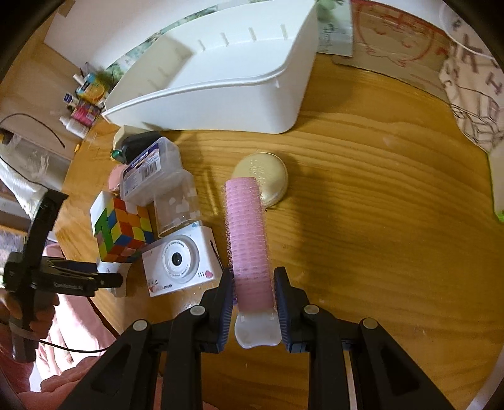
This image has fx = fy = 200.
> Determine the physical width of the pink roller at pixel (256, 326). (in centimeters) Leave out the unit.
2.0
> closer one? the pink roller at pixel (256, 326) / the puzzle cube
pink roller
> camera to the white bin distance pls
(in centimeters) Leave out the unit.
23.3
